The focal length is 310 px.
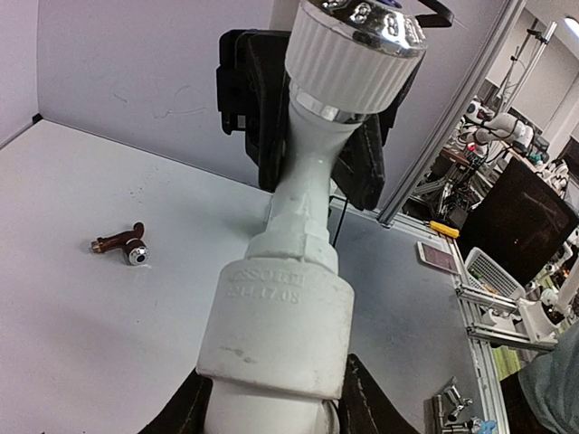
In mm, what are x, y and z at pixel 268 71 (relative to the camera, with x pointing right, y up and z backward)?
(-5, 56, -114)

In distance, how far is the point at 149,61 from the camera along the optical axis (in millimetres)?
595

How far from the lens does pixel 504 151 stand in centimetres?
229.5

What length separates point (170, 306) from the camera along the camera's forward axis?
1.506ft

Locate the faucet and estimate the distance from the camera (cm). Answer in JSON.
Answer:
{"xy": [312, 181], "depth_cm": 9.8}

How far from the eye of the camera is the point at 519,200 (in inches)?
47.52

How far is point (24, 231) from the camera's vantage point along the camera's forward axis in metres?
0.434

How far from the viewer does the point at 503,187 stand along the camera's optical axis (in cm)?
124.8

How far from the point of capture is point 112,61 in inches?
23.51

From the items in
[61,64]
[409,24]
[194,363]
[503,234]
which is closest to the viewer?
[409,24]

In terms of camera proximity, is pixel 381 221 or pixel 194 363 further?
pixel 381 221

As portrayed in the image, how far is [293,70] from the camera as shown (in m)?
0.084

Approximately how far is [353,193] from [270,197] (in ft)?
2.097

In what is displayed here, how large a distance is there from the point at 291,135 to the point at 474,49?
2.117 ft

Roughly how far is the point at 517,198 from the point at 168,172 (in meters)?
1.519

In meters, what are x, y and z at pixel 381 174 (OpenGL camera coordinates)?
(0.032, 0.012, -0.095)

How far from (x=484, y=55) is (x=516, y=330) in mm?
706

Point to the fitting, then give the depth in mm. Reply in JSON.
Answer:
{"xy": [281, 335], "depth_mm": 65}

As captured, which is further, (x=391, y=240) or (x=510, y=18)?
(x=391, y=240)
